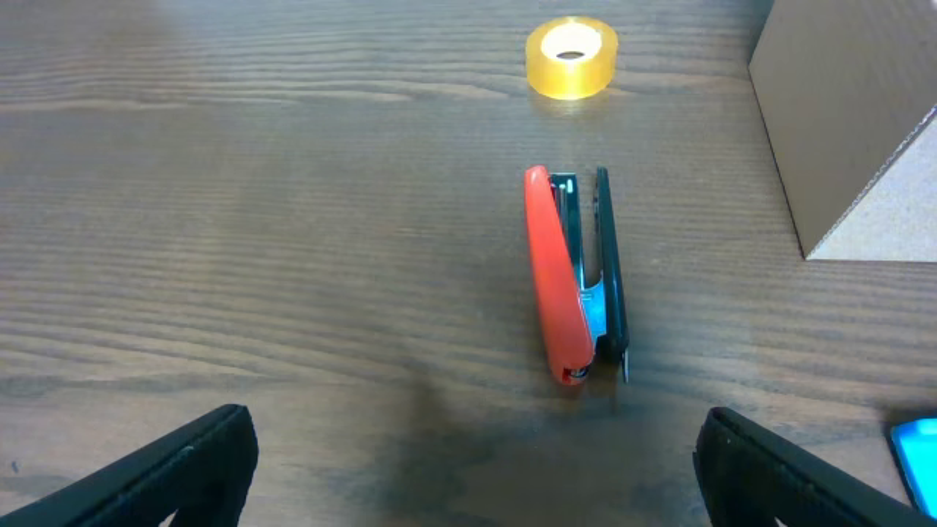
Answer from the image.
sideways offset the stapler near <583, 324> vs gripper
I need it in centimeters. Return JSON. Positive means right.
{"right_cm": 4.2}

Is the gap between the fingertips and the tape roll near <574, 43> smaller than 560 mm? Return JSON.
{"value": true}

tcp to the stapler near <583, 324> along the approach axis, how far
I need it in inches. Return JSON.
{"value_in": 3.1}

